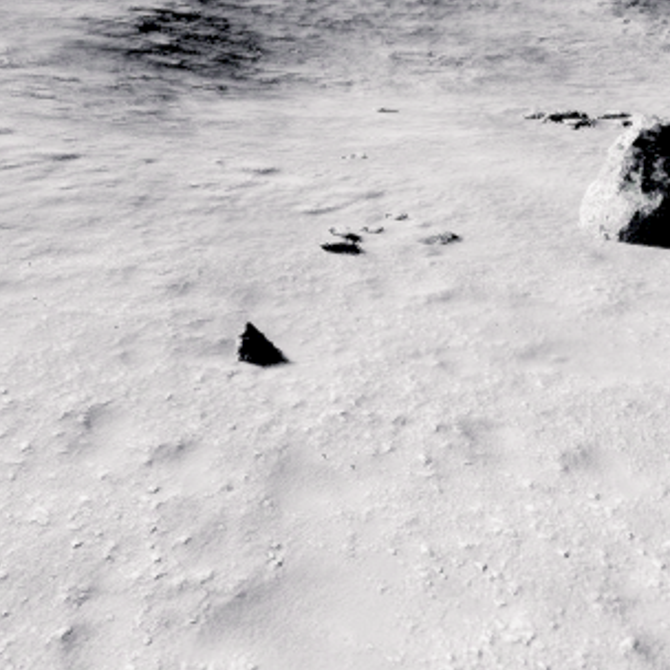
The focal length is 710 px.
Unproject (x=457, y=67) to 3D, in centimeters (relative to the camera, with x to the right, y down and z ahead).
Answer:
(868, -1915, 4994)

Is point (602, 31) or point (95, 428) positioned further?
point (602, 31)

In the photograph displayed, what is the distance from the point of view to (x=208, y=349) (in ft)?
31.6

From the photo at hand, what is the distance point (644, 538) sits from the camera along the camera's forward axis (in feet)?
24.0

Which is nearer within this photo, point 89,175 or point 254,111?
point 89,175

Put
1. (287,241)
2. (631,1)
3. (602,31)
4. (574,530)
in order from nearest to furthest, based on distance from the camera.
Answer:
(574,530) → (287,241) → (602,31) → (631,1)

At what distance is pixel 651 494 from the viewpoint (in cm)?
788

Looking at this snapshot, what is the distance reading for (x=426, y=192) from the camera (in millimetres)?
18331

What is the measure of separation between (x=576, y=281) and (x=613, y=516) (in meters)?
6.27

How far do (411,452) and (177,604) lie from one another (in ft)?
10.1

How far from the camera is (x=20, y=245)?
11.9 m

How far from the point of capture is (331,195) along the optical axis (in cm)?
1764

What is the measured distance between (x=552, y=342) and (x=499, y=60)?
164ft

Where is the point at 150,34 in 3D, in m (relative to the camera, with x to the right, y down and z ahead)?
(-10.00, -16.63, 35.80)

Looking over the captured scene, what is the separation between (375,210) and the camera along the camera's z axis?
54.3 feet

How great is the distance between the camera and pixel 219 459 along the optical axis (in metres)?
7.66

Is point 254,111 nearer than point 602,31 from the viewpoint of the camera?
Yes

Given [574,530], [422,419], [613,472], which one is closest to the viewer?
[574,530]

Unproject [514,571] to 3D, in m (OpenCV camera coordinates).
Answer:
(1.40, 1.86, 6.80)

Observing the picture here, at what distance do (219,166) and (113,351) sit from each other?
10696 mm

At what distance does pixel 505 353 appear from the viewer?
10350 mm

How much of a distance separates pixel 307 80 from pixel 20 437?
34.2 metres

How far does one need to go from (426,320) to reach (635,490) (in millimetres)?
3951
